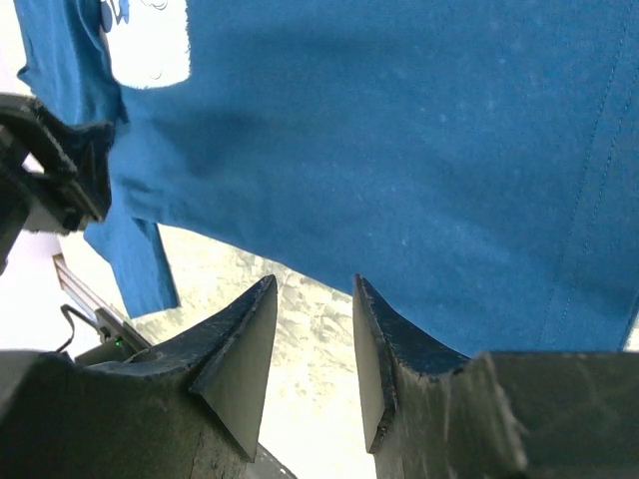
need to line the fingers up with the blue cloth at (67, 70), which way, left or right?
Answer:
left
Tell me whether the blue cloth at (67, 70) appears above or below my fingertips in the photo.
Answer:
above
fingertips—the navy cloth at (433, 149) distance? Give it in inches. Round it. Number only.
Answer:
3
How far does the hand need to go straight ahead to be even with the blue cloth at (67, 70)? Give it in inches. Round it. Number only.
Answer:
12
